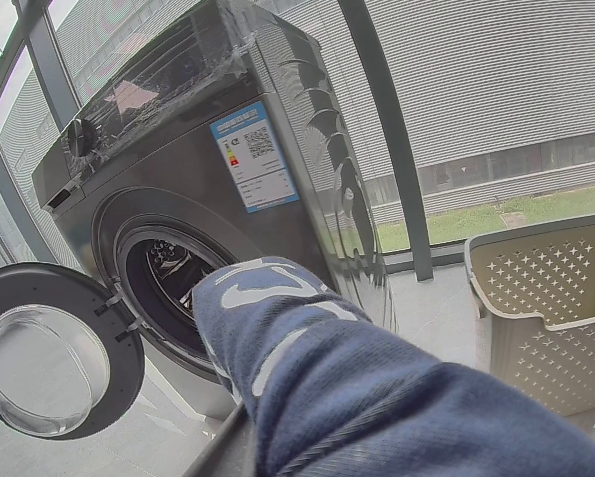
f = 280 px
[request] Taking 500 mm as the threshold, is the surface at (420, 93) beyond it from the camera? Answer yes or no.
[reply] yes
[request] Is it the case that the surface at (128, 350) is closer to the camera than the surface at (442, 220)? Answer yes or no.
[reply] yes
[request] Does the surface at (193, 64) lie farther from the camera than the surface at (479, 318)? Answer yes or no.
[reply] no
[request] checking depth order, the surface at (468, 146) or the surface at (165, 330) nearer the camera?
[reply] The surface at (165, 330) is closest.
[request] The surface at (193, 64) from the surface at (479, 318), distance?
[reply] Roughly 562 mm.
